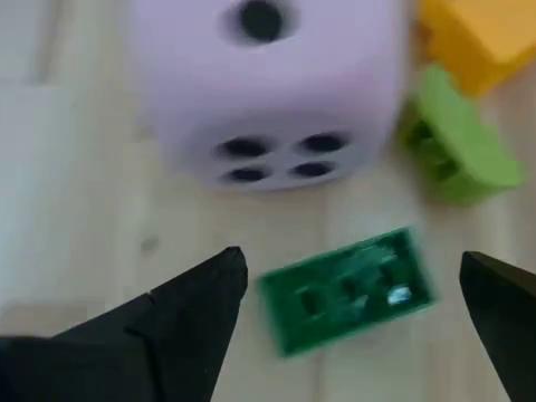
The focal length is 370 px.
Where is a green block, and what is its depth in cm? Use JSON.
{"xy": [347, 289], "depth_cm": 13.9}
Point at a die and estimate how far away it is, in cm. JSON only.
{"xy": [270, 76], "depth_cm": 9.5}
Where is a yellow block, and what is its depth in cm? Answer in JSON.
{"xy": [489, 35], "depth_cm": 16.3}
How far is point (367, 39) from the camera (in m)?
0.101
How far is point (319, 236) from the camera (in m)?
0.165
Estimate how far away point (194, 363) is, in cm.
7.5
